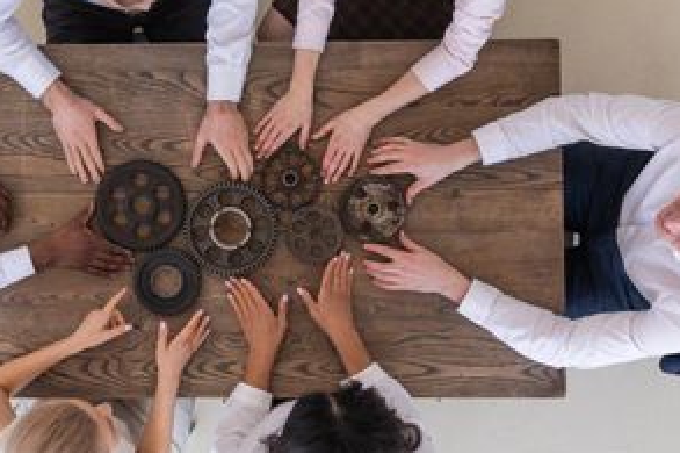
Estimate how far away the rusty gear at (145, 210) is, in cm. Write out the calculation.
Edge pixels: (93, 205), (187, 205)
Real size ≈ 18.3 cm
Size in pixels = 187 − 93 = 94 px
Focal length ≈ 800 px
Depth = focal length × real size / size in pixels = 800 × 18.3 / 94 = 155.7 cm
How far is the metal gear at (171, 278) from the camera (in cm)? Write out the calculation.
Edge pixels: (168, 246), (168, 318)
Real size ≈ 13.8 cm
Size in pixels = 318 − 246 = 72 px
Depth = focal length × real size / size in pixels = 800 × 13.8 / 72 = 153.3 cm
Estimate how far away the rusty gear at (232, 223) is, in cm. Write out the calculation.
Edge pixels: (232, 180), (232, 276)
Real size ≈ 18.3 cm
Size in pixels = 276 − 180 = 96 px
Depth = focal length × real size / size in pixels = 800 × 18.3 / 96 = 152.5 cm
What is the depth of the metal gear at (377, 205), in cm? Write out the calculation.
Edge pixels: (338, 209), (407, 209)
Real size ≈ 13.3 cm
Size in pixels = 407 − 338 = 69 px
Depth = focal length × real size / size in pixels = 800 × 13.3 / 69 = 154.2 cm
